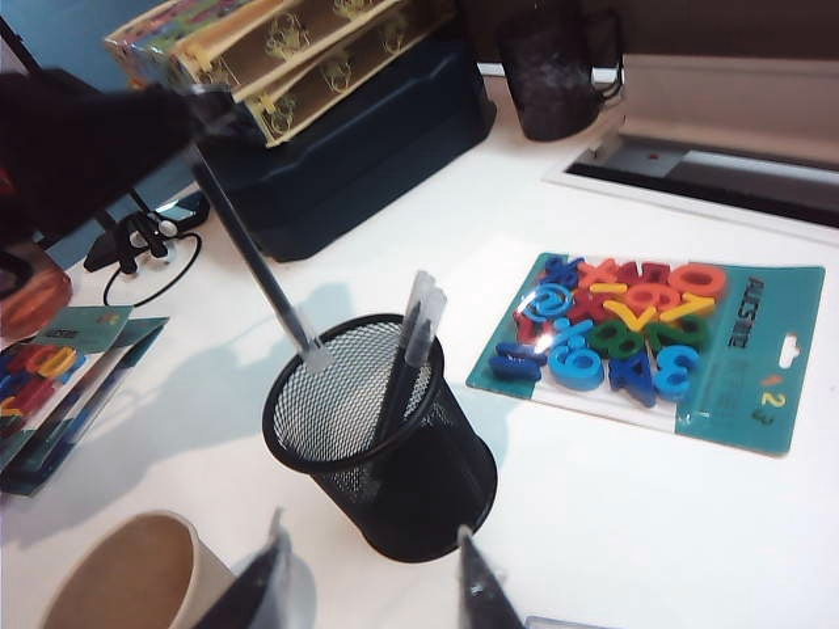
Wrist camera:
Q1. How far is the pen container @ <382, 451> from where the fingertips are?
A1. It's 148 mm.

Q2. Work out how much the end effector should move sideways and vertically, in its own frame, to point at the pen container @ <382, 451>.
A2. Shift 12 mm to the left and 93 mm down.

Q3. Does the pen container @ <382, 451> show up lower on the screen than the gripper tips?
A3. No.

